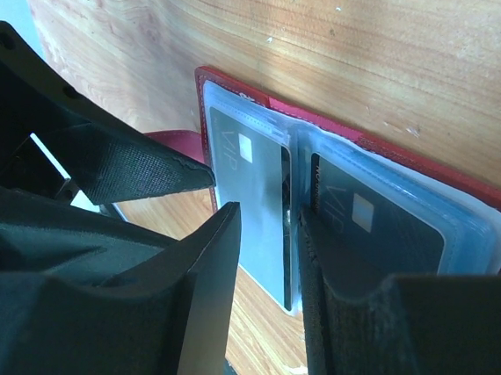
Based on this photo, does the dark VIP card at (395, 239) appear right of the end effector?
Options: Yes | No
Yes
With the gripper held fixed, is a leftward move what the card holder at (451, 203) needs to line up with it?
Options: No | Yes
Yes
